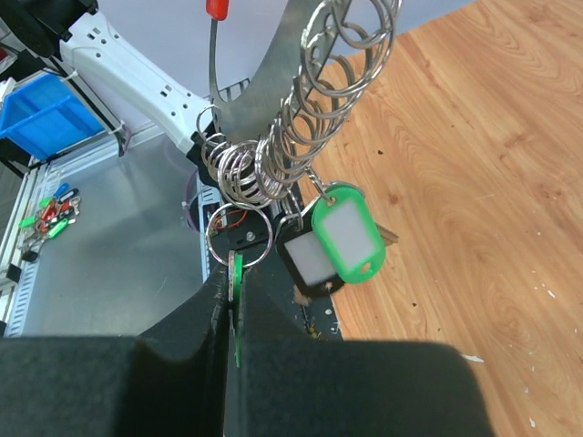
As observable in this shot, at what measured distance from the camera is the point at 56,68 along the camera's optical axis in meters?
0.667

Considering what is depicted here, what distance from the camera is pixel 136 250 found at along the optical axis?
62.3 centimetres

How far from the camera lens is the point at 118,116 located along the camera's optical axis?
2.588ft

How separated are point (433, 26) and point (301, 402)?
0.803 m

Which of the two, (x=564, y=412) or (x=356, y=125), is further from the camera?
(x=356, y=125)

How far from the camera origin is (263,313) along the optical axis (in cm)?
9.1

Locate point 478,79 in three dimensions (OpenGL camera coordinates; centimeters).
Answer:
(27.5, 20.6, -60.4)

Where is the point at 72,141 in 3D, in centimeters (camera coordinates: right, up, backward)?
(-52.0, 18.3, -87.9)

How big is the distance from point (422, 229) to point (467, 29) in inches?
15.69

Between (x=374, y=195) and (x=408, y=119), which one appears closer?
(x=374, y=195)

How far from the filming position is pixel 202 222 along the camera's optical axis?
2.002 feet

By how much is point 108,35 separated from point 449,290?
484 millimetres

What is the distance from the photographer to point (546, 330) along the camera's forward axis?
395mm

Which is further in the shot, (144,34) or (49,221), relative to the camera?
(49,221)

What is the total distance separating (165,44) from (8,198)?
235.0 centimetres

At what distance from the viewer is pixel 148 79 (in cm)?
45.5

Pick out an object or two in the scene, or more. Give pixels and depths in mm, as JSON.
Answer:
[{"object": "green key", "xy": [235, 269], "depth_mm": 128}]

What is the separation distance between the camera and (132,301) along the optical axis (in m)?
0.565
